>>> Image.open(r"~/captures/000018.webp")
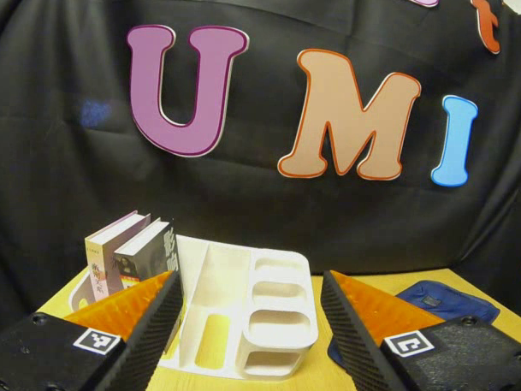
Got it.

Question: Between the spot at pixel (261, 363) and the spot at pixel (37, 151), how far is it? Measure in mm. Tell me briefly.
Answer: Just about 618 mm.

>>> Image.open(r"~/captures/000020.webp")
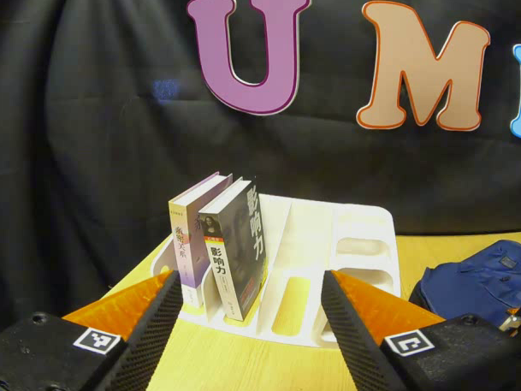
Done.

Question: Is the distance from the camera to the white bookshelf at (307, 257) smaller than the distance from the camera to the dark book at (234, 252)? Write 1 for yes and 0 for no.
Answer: 0

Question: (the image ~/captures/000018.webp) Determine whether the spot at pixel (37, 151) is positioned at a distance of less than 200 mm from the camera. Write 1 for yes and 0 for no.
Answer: 0

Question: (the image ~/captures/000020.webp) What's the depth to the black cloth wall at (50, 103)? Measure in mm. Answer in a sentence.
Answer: That's 455 mm.

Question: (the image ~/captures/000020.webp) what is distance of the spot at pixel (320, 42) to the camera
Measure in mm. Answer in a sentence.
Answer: The depth is 437 mm.

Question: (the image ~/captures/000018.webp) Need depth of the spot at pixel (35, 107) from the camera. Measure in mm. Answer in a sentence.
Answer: The camera is 411 mm from the spot at pixel (35, 107).

